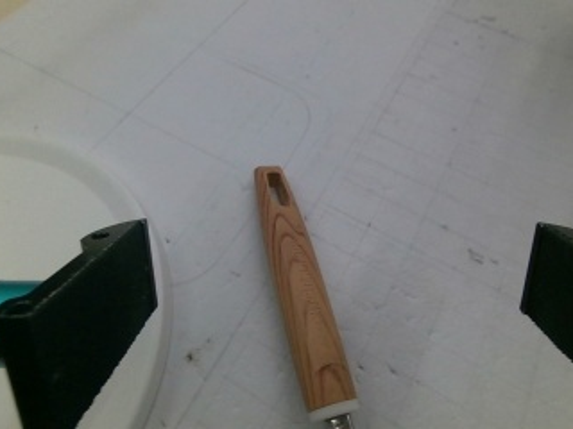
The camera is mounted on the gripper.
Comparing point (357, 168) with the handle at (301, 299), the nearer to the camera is the handle at (301, 299).
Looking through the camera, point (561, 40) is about 27.9 centimetres away.
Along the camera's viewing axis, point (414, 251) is 19.8 centimetres out.
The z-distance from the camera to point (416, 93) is 25.0 centimetres.
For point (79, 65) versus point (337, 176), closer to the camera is point (337, 176).
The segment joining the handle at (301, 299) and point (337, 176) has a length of 8.2 centimetres.
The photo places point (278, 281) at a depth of 17.3 centimetres.
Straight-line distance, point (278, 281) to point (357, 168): 8.6 centimetres.
